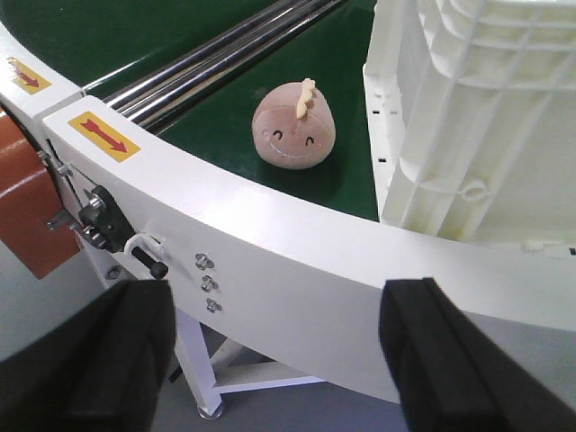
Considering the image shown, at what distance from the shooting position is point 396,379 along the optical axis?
4.02 inches

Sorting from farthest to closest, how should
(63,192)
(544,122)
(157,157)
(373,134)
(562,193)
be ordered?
(63,192) > (373,134) > (157,157) > (562,193) > (544,122)

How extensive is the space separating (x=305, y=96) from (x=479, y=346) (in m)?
0.346

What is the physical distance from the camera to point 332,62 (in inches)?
23.36

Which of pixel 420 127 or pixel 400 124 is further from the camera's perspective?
pixel 400 124

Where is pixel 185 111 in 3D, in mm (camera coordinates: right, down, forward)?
(-108, -105, 544)

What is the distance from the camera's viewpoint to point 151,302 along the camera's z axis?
0.099 metres

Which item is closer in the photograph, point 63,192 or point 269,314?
point 269,314

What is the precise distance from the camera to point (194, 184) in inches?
15.41

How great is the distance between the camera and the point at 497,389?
73 millimetres

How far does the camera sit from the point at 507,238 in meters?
0.367

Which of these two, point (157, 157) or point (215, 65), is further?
point (215, 65)

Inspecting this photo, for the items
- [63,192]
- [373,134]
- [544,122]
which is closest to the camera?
[544,122]

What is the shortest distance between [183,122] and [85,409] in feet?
1.550

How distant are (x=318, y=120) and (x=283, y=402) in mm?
813

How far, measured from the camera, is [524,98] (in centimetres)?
26.0

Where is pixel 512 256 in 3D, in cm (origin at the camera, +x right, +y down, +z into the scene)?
(18.0, 4.5, 33.6)

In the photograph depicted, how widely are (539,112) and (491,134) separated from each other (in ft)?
0.097

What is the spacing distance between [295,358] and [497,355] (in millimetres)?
412

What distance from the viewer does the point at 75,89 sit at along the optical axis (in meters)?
0.487

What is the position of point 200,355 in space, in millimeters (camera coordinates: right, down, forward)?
(-140, 302, 845)

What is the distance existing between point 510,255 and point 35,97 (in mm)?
479

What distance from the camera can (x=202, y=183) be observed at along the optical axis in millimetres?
392
